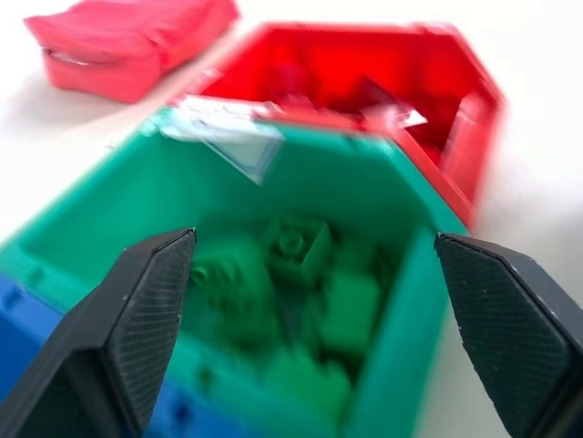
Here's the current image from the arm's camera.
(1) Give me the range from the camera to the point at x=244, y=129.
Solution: 179 mm
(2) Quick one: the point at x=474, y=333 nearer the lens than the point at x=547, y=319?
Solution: no
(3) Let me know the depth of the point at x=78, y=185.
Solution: 171 mm
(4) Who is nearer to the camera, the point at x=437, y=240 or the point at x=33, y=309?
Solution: the point at x=437, y=240
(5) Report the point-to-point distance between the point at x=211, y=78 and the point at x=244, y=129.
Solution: 76 mm
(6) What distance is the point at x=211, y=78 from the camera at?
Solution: 233 mm
